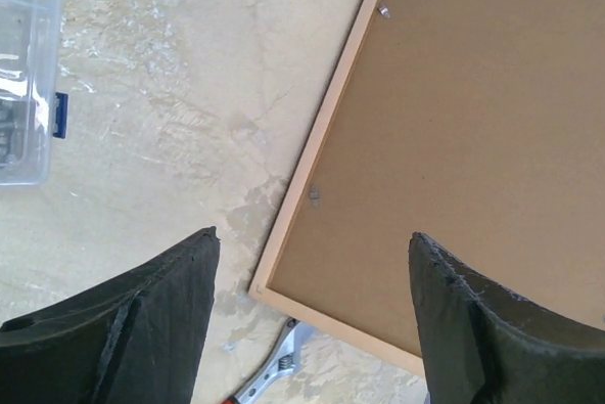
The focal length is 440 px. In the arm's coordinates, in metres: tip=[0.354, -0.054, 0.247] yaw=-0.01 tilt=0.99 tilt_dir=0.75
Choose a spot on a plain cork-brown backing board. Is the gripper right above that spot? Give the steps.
Plain cork-brown backing board: pixel (516, 103)
Spot straight below the gripper: (72, 148)
Gap right in the image: about 0.322 m
Gap up in the image: about 0.024 m
Image right, in the arm's axes = (cos(yaw), sin(yaw)) = (cos(-0.01), sin(-0.01)) = (1.000, -0.010)
Image up, in the arm's axes = (-sin(yaw), cos(yaw)) = (0.010, 1.000)
Move = gap right * image right + gap up * image up = 0.322 * (1.000, -0.010) + 0.024 * (0.010, 1.000) = (0.322, 0.021) m
New position = tip + move = (0.354, -0.054) + (0.322, 0.021) = (0.676, -0.033) m
Length of the move = sqrt(0.322^2 + 0.021^2) = 0.323 m
Lined up (within 0.02 m)? 0.323 >= 0.02, so no
